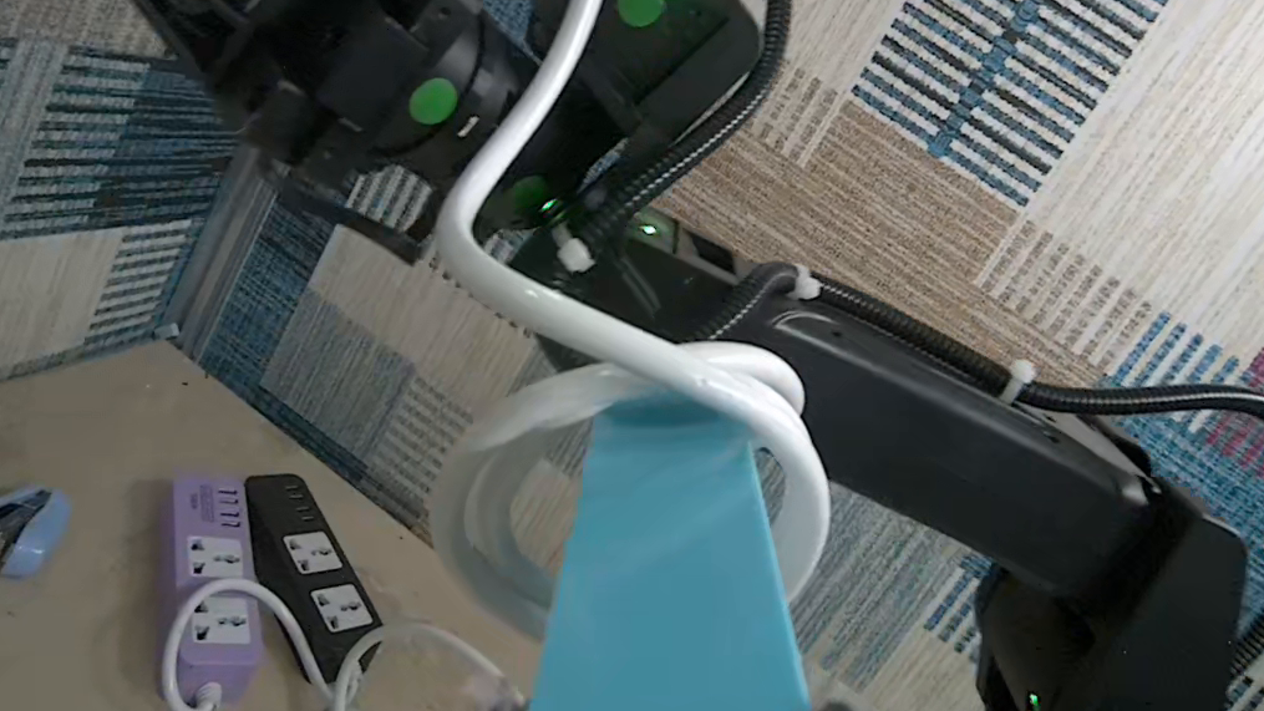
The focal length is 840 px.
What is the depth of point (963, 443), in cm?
30.7
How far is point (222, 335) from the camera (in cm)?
78.7
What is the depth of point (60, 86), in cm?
55.0
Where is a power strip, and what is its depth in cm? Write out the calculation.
Location: (301, 554)
Endpoints: (254, 477), (350, 648)
Apparent span = sqrt((350 - 254)**2 + (648 - 477)**2) = 196 px
Real span ~ 14.7 cm
Depth = focal length * real span / apparent span = 840 * 14.7 / 196 = 63.0 cm
